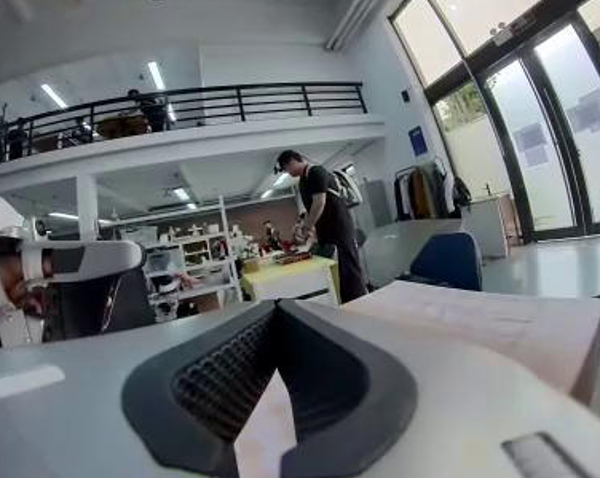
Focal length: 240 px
Tell me if the spot at pixel (217, 24) is beyond 700 centimeters from the camera.
[A] No [B] Yes
[A] No
Compute the depth of the spot at pixel (133, 10) in camera coordinates.
[A] 282 centimeters [B] 432 centimeters [C] 184 centimeters [D] 662 centimeters
[A] 282 centimeters
checking depth order, the spot at pixel (205, 0) or the spot at pixel (466, 241) nearer the camera?
[A] the spot at pixel (205, 0) [B] the spot at pixel (466, 241)
[B] the spot at pixel (466, 241)
Is it the spot at pixel (409, 169) or the spot at pixel (485, 58) that's farther from the camera?
[A] the spot at pixel (409, 169) [B] the spot at pixel (485, 58)
[A] the spot at pixel (409, 169)
please estimate depth for the spot at pixel (319, 37)
[A] 1526 centimeters [B] 420 centimeters [C] 801 centimeters
[B] 420 centimeters
